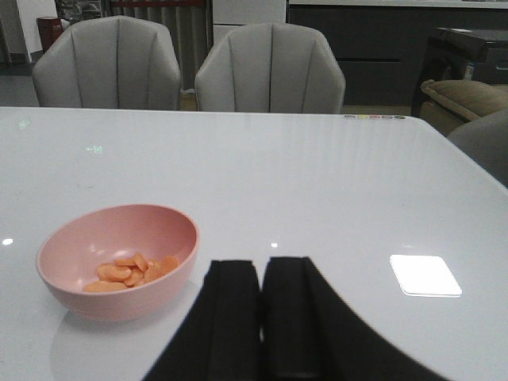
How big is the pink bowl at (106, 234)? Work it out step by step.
Actual span ≈ 12.7 cm
Opposite edges: (36, 263), (194, 263)
Span in pixels = 194 - 36 = 158 px
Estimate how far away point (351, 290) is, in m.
0.378
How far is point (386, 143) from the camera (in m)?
0.739
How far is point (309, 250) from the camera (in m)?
0.435
